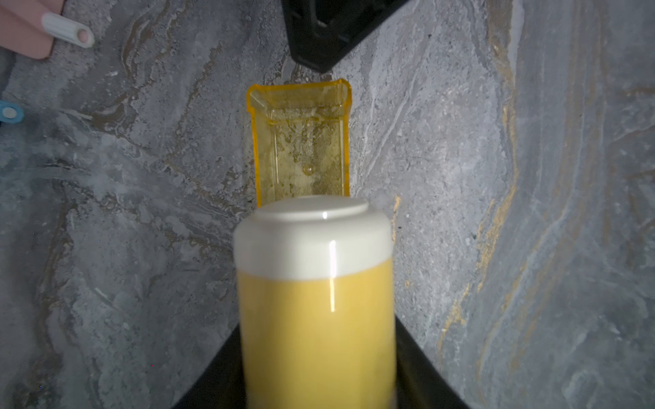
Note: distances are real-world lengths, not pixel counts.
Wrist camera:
How far off is the spot at pixel (x=63, y=390) from the spot at pixel (x=134, y=206)?
Answer:
~0.125 meters
The spot at pixel (x=134, y=206) — depth?
Answer:
~0.140 meters
What's the camera's distance to the spot at pixel (x=237, y=86)?
Answer:
~0.133 meters
Q: distance between the spot at pixel (x=201, y=368) and the spot at pixel (x=470, y=217)?
Answer:
~0.183 meters
Give me the range from the camera to the spot at pixel (x=63, y=390).
Answer:
~0.149 meters
Say the depth of the spot at pixel (x=201, y=368).
Answer:
~0.143 meters
Quick one: depth of the spot at pixel (x=462, y=138)?
Answer:
~0.128 meters
What's the camera depth reading for the spot at pixel (x=470, y=217)?
Answer:
~0.130 meters
